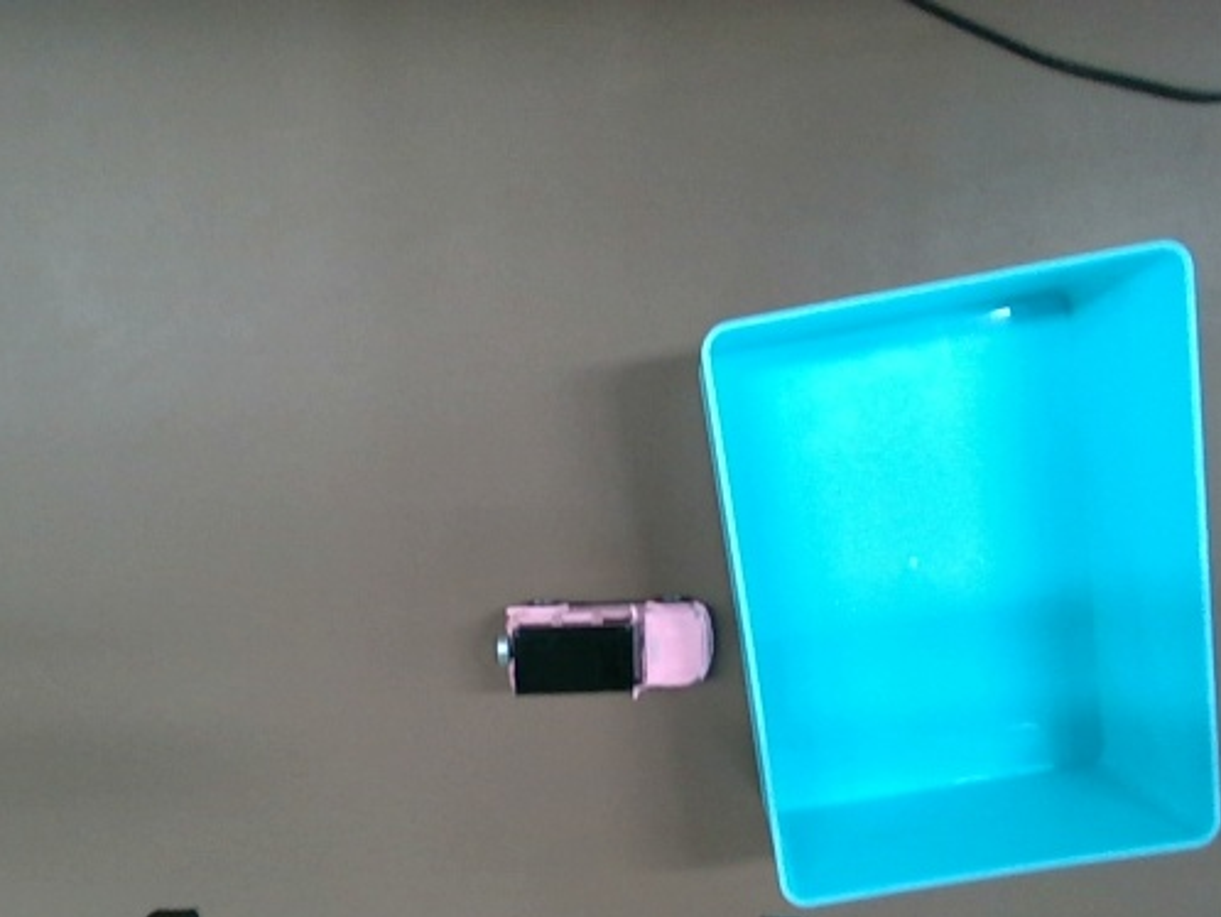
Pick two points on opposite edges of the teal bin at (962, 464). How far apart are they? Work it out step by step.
Real size ≈ 24.7 cm
Opposite edges: (738, 610), (1204, 541)
Apparent size = √((1204 − 738)² + (610 − 541)²) = 471 px
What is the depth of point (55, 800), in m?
0.644
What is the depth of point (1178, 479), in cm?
46.1
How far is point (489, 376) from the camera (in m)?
0.583
